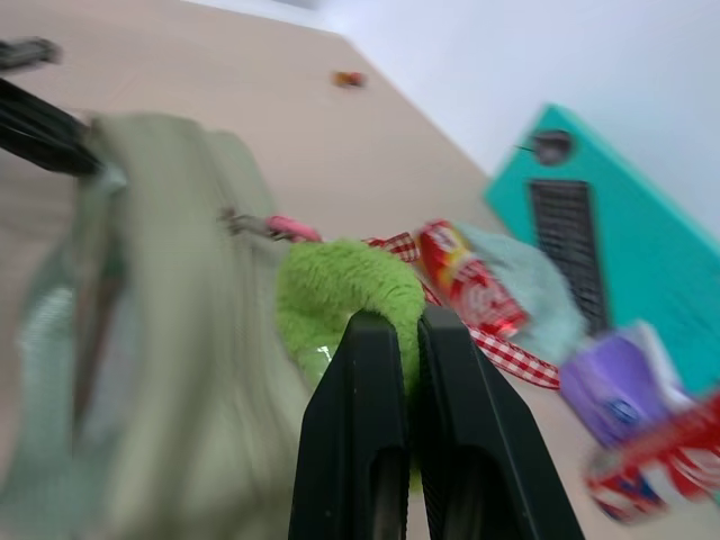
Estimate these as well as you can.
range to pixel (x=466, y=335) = 0.08 m
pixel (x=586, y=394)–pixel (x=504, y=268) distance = 0.16 m
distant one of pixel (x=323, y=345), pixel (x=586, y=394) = pixel (x=586, y=394)
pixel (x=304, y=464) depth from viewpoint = 0.06 m
